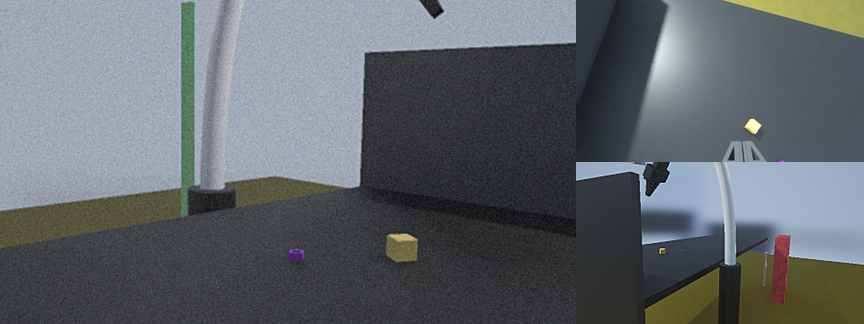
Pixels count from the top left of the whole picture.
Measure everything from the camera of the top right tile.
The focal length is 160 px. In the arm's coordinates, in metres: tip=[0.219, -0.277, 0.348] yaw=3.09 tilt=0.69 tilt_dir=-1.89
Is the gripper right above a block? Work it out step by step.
Block: pixel (753, 126)
Where the gripper would land, going straight down: (706, 133)
Offset right in the image ≈ 0.114 m
Offset up in the image ≈ 0.017 m
Image right, in the arm's axes = (cos(yaw), sin(yaw)) = (cos(3.09), sin(3.09)) = (-0.999, 0.052)
Image up, in the arm's axes = (-sin(yaw), cos(yaw)) = (-0.052, -0.999)
Move = offset right × image right + offset up × image up = 0.114 × (-0.999, 0.052) + 0.017 × (-0.052, -0.999) = (-0.115, -0.011) m
Goal = tip + move = (0.219, -0.277) + (-0.115, -0.011) = (0.104, -0.288) m
Length of the move = √((-0.115)² + (-0.011)²) = 0.116 m
Lined up (within 0.02 m)? 0.116 ≥ 0.02, so no
